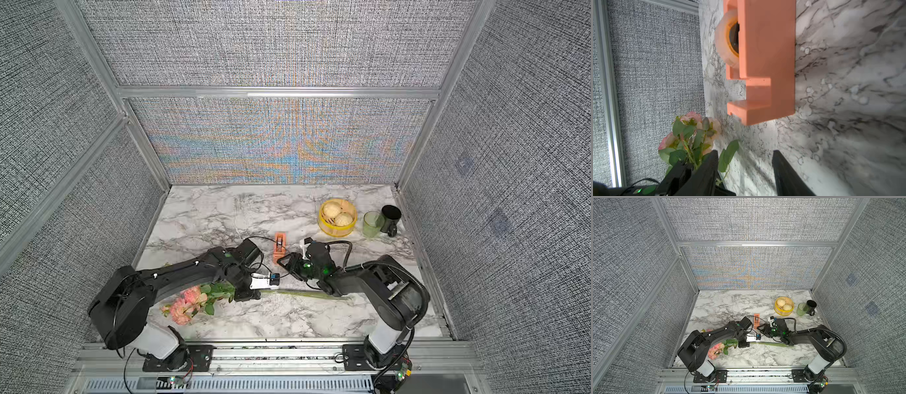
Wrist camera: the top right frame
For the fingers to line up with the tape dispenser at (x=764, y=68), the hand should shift 1.5 cm right.
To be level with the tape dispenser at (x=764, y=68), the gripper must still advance 3.1 cm.
